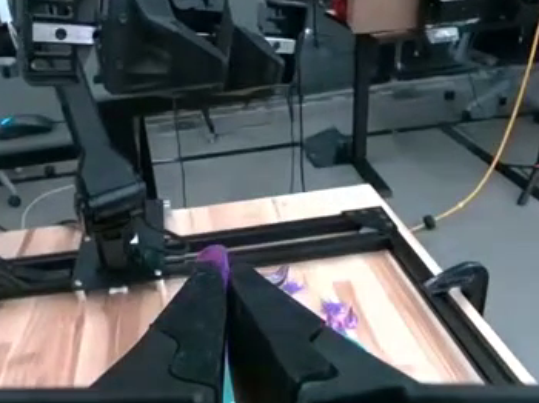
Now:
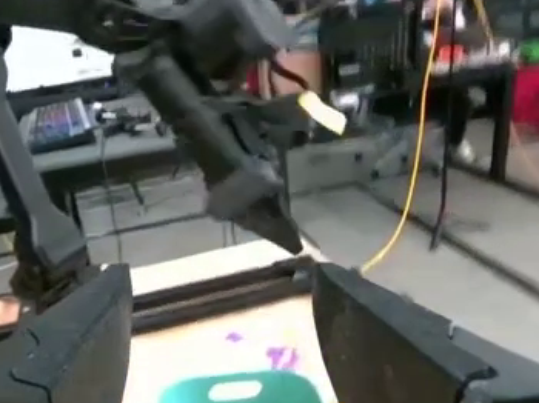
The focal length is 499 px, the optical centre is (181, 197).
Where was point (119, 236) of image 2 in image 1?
[184, 164]
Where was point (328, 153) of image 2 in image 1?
[416, 89]
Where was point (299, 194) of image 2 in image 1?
[377, 133]
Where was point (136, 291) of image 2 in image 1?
[196, 230]
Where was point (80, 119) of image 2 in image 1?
hidden
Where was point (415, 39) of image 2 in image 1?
out of view
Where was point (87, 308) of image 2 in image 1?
on the gripper
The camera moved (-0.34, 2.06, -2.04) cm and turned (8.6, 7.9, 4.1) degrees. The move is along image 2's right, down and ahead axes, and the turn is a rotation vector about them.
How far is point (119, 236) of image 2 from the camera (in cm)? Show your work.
Same point in image 1: (184, 164)
Lens distortion: small
Corrected for the turn = (184, 164) rotated by (-8.6, -7.9, -4.1) degrees = (115, 242)
Shift in y = 242 - 236 = 6 px, too small to triangulate
Depth ≈ 303.3 cm
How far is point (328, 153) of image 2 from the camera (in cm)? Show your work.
Same point in image 1: (416, 89)
Lens distortion: small
Corrected for the turn = (416, 89) rotated by (-8.6, -7.9, -4.1) degrees = (327, 156)
Shift in y = 156 - 153 = 3 px, too small to triangulate
Depth ≈ 367.8 cm
